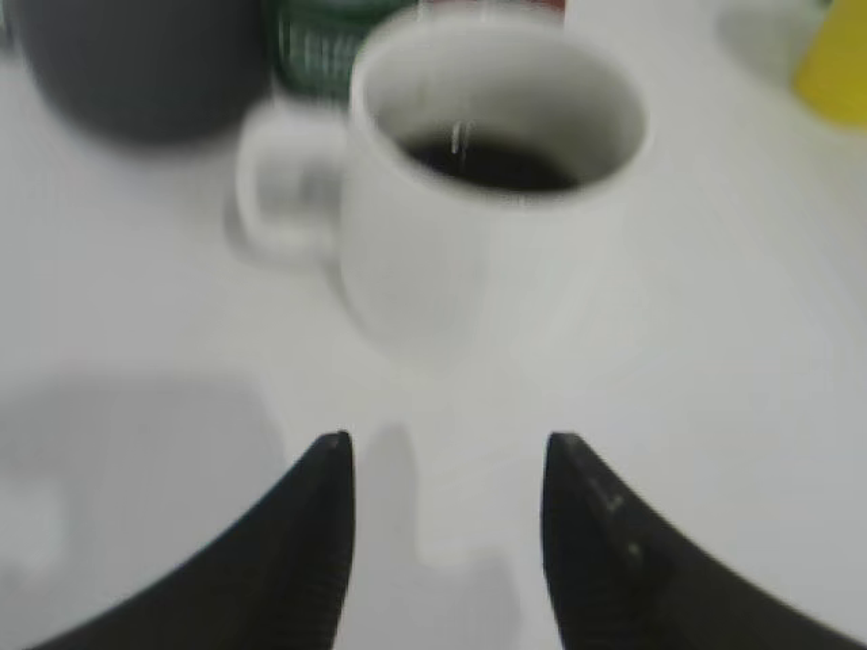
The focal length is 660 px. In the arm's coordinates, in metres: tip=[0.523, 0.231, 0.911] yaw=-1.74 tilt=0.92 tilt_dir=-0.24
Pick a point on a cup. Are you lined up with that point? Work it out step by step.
Cup: pixel (458, 270)
Where the gripper would land if lowered vertically: (415, 563)
Error right in the picture ≈ 0.006 m
Error up in the picture ≈ 0.066 m
Picture right, in the arm's axes = (cos(yaw), sin(yaw)) = (cos(-1.74), sin(-1.74)) = (-0.168, -0.986)
Picture up, in the arm's axes = (-sin(yaw), cos(yaw)) = (0.986, -0.168)
Move = error right × picture right + error up × picture up = 0.006 × (-0.168, -0.986) + 0.066 × (0.986, -0.168) = (0.064, -0.017) m
New position = tip + move = (0.523, 0.231) + (0.064, -0.017) = (0.587, 0.214) m
Distance to move = √(0.064² + (-0.017)²) = 0.066 m
Lined up (within 0.02 m)? 0.066 ≥ 0.02, so no
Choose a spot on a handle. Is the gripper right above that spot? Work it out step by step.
Handle: pixel (293, 145)
Where the gripper would land if lowered vertically: (415, 563)
Error right in the picture ≈ -0.041 m
Error up in the picture ≈ 0.097 m
Picture right, in the arm's axes = (cos(yaw), sin(yaw)) = (cos(-1.74), sin(-1.74)) = (-0.168, -0.986)
Picture up, in the arm's axes = (-sin(yaw), cos(yaw)) = (0.986, -0.168)
Move = error right × picture right + error up × picture up = -0.041 × (-0.168, -0.986) + 0.097 × (0.986, -0.168) = (0.103, 0.024) m
New position = tip + move = (0.523, 0.231) + (0.103, 0.024) = (0.626, 0.255) m
Distance to move = √(0.103² + 0.024²) = 0.106 m
Lined up (within 0.02 m)? 0.106 ≥ 0.02, so no
